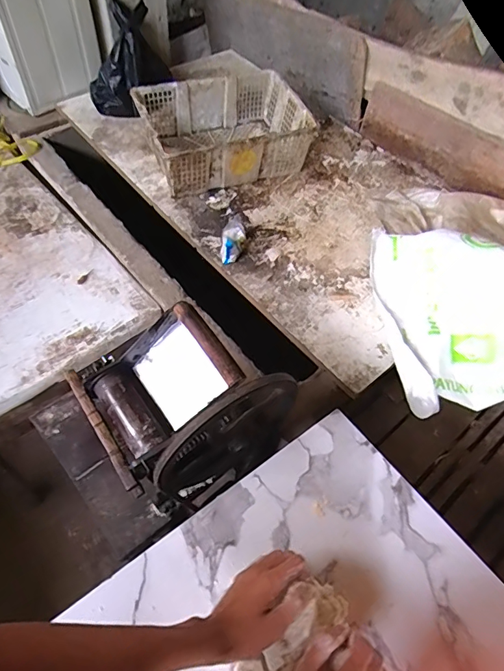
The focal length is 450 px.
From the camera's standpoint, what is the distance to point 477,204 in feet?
4.18

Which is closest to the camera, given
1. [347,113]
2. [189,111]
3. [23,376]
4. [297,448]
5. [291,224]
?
[297,448]

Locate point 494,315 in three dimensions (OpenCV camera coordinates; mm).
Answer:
(518, -44, 958)

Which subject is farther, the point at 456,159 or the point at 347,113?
the point at 347,113

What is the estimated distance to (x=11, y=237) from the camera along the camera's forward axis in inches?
48.26

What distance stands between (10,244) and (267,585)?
1.12 m

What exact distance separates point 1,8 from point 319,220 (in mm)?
1090

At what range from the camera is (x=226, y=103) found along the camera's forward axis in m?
1.46

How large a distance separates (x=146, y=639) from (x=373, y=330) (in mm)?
827

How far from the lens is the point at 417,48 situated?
1.33 metres

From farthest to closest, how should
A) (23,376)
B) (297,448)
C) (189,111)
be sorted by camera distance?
1. (189,111)
2. (23,376)
3. (297,448)

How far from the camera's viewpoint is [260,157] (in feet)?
4.29

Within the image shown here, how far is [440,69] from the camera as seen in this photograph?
1.28 m

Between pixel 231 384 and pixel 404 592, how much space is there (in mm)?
355

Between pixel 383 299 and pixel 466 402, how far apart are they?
28.5 centimetres

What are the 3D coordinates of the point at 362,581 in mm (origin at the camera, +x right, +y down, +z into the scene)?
(146, 325, 591)

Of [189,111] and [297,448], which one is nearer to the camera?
[297,448]

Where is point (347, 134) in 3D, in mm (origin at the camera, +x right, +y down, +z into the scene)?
(329, -697, 1550)

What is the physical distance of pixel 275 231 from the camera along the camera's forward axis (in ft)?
4.18

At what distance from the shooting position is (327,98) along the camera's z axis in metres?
1.62

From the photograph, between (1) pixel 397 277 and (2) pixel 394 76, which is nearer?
(1) pixel 397 277

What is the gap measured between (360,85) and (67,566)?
1.76 metres

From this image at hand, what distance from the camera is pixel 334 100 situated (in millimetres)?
1618
